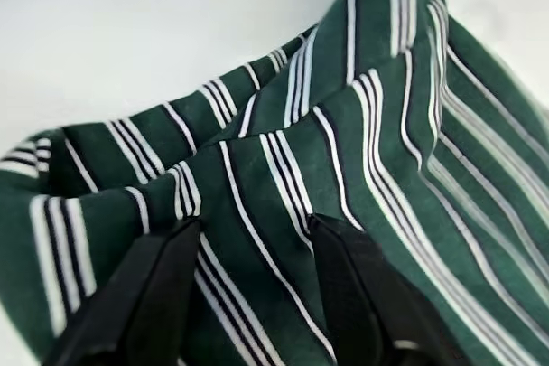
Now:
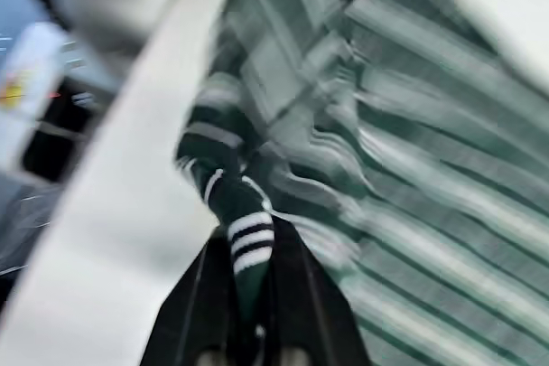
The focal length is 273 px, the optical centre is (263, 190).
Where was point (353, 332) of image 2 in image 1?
on the gripper
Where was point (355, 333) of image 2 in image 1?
on the gripper
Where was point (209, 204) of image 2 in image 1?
on the gripper
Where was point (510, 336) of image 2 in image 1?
out of view
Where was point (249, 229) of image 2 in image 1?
moved
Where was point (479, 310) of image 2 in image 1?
out of view
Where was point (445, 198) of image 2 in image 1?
out of view
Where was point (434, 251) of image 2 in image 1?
out of view
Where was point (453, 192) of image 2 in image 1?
out of view
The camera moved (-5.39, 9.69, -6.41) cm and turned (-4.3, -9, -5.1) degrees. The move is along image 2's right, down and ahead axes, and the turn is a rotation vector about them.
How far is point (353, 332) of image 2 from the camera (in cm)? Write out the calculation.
Same point in image 1: it moves with the camera, so can't triangulate
Depth by eye ~ 5.7 cm
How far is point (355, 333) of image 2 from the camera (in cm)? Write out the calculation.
Same point in image 1: it moves with the camera, so can't triangulate
Depth by eye ~ 5.7 cm
